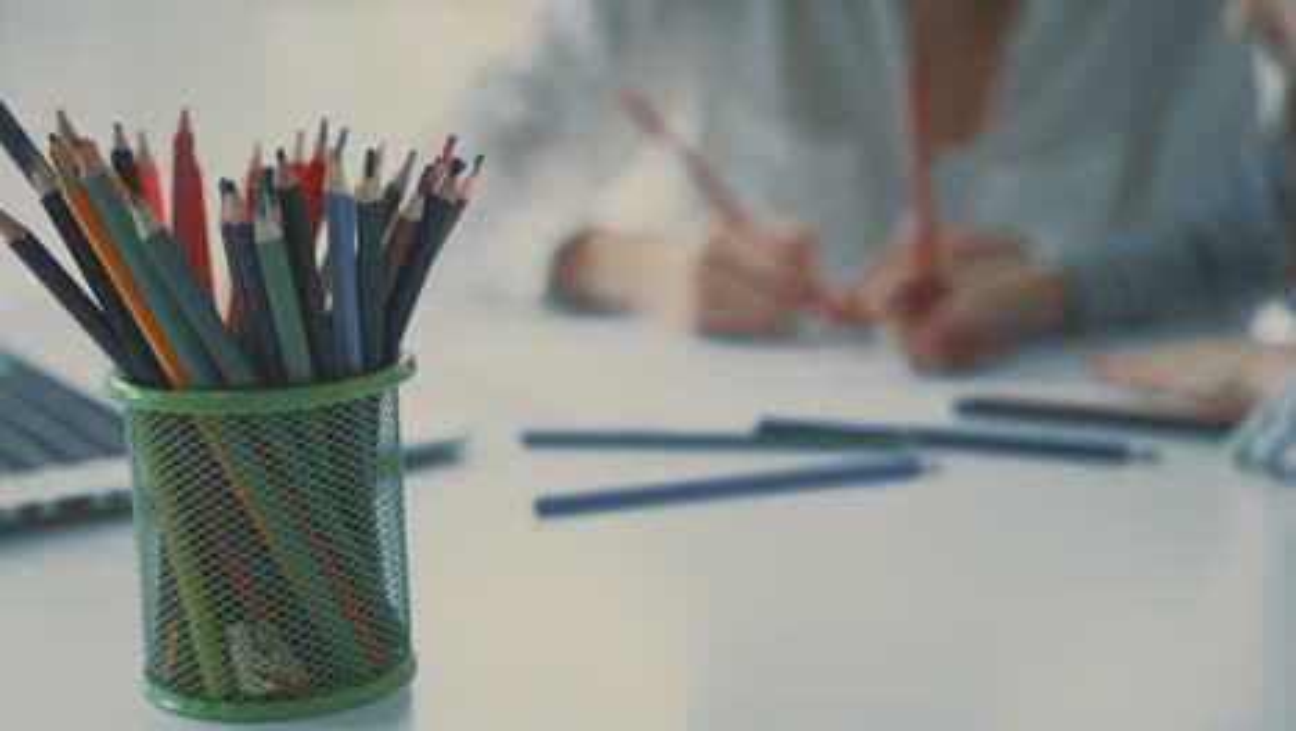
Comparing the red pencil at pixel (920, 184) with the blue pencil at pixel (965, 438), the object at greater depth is the red pencil.
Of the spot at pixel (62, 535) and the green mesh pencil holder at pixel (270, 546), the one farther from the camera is the spot at pixel (62, 535).
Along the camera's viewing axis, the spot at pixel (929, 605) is 85.8 centimetres out.
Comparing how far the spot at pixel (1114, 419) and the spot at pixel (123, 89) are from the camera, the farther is the spot at pixel (123, 89).
